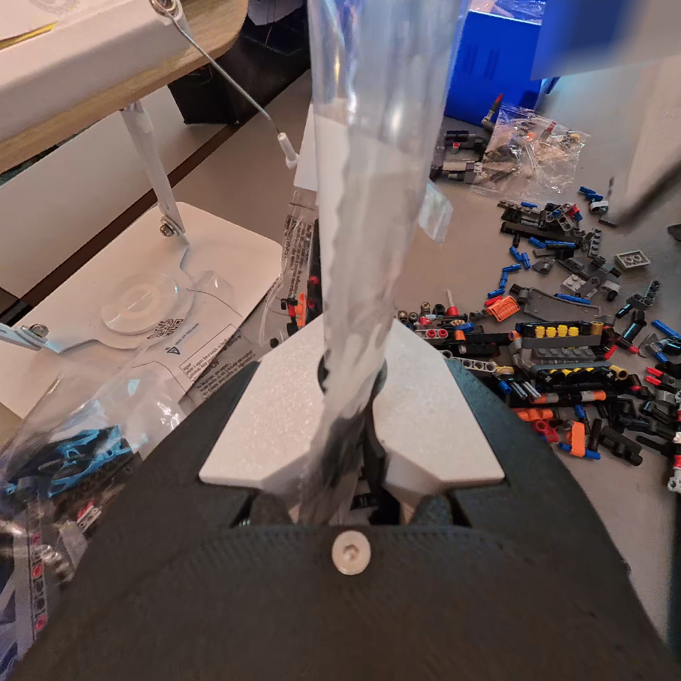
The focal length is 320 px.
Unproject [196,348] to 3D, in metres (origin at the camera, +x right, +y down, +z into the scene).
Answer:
(-0.114, 0.006, 0.259)

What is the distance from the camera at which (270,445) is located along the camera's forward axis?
0.071 m

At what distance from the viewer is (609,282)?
0.259 meters

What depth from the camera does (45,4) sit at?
12.5 centimetres

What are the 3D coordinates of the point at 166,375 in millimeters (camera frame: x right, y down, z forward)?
(-133, 27, 250)

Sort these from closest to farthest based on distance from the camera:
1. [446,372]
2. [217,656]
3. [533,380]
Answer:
[217,656]
[446,372]
[533,380]

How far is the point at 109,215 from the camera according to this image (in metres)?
0.340

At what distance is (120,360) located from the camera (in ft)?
0.850

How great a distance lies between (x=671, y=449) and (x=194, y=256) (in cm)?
40.0

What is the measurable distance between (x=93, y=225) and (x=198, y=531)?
39.0 centimetres

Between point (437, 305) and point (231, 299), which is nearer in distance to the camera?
point (437, 305)

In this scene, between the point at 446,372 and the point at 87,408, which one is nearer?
the point at 446,372

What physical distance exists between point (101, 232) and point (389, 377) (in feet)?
1.214

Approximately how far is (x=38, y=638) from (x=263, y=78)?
1.711 ft

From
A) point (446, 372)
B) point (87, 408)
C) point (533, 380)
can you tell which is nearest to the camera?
point (446, 372)

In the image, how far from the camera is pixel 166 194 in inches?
9.81

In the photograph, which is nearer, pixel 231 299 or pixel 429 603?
pixel 429 603

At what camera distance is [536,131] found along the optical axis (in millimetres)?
309

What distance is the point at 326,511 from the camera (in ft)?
0.264

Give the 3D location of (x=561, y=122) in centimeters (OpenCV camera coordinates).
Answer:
(27.2, -26.7, 36.9)

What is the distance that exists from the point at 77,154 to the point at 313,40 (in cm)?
45.7

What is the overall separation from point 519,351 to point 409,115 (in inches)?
8.55

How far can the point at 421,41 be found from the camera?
0.182ft
